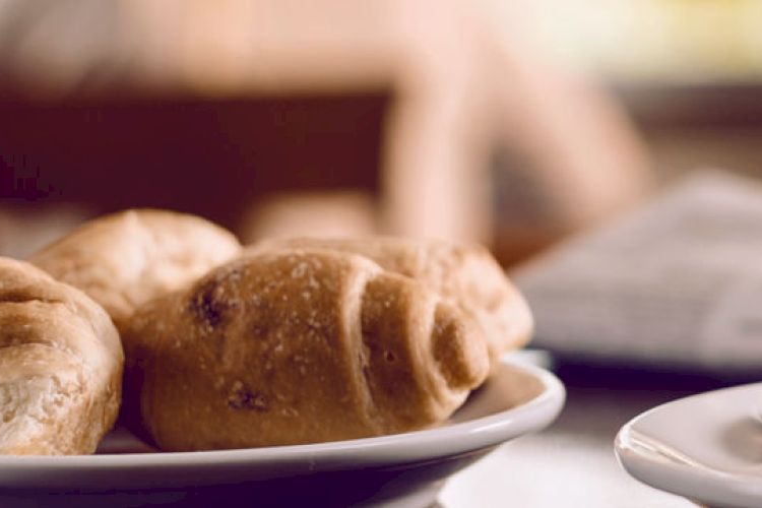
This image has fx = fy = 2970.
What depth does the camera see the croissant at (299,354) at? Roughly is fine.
54 cm.
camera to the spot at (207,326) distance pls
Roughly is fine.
55 cm.
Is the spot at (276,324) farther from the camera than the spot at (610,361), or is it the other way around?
The spot at (610,361).
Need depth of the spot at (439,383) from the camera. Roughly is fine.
56 cm.
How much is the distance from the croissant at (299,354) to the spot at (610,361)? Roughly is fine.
22 cm.
